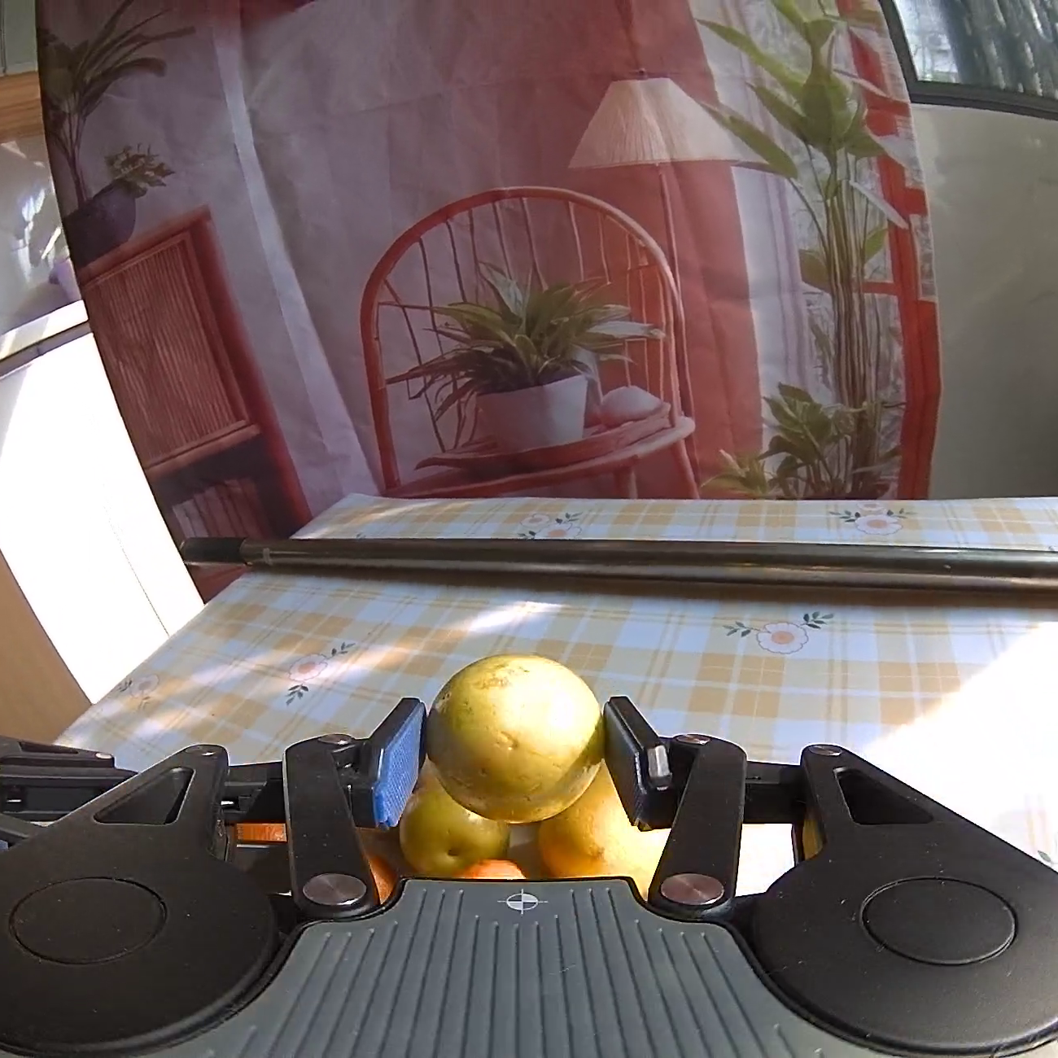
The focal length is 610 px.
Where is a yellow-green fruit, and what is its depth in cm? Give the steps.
Pixel: (513, 729)
Endpoints: (426, 739), (602, 739)
Apparent span = 602 - 426 = 176 px
True span: about 3.9 cm
Distance = focal length * true span / apparent span = 610 * 3.9 / 176 = 13.5 cm
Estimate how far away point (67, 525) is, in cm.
101.3
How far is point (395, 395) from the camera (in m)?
0.720
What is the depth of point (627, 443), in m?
0.791
